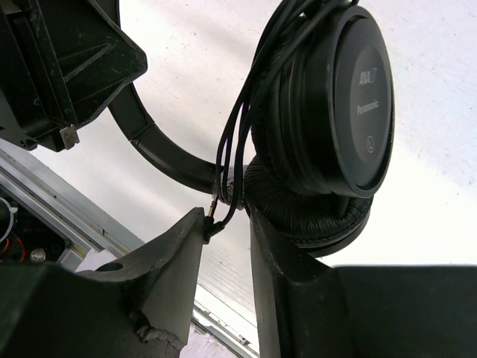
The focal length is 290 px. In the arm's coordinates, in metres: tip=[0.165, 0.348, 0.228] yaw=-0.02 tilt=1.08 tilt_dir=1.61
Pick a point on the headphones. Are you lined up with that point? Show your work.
Headphones: pixel (317, 101)
Where the gripper would land if lowered vertically: (251, 230)
Gap right in the image ≈ 0.040 m
Gap up in the image ≈ 0.040 m
Image right, in the arm's axes = (cos(yaw), sin(yaw)) = (cos(-0.02), sin(-0.02)) = (1.000, -0.020)
Image up, in the arm's axes = (-sin(yaw), cos(yaw)) = (0.020, 1.000)
Move = gap right · image right + gap up · image up = 0.040 · (1.000, -0.020) + 0.040 · (0.020, 1.000) = (0.041, 0.039) m
Goal = tip + move = (0.165, 0.348) + (0.041, 0.039) = (0.206, 0.387) m
Length of the move = √(0.041² + 0.039²) = 0.057 m
Lined up (within 0.02 m)? 0.057 ≥ 0.02, so no
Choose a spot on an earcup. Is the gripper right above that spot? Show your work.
Earcup: pixel (305, 219)
Where the gripper would land if lowered vertically: (251, 230)
Gap right in the image ≈ 0.039 m
Gap up in the image ≈ -0.002 m
Image right, in the arm's axes = (cos(yaw), sin(yaw)) = (cos(-0.02), sin(-0.02)) = (1.000, -0.020)
Image up, in the arm's axes = (-sin(yaw), cos(yaw)) = (0.020, 1.000)
Move = gap right · image right + gap up · image up = 0.039 · (1.000, -0.020) + (-0.002) · (0.020, 1.000) = (0.039, -0.003) m
Goal = tip + move = (0.165, 0.348) + (0.039, -0.003) = (0.204, 0.345) m
Length of the move = √(0.039² + (-0.003)²) = 0.039 m
Lined up (within 0.02 m)? 0.039 ≥ 0.02, so no
